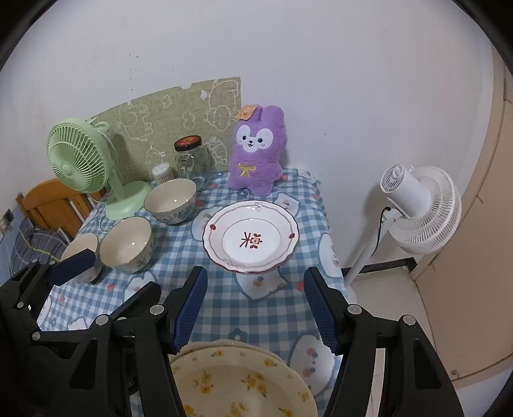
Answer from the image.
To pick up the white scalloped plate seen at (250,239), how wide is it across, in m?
0.177 m or so.
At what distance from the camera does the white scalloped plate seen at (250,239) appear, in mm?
The depth is 386 mm.
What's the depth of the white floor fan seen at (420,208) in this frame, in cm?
About 41.5 cm from the camera.
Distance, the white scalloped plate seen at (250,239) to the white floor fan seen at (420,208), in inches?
19.0 in
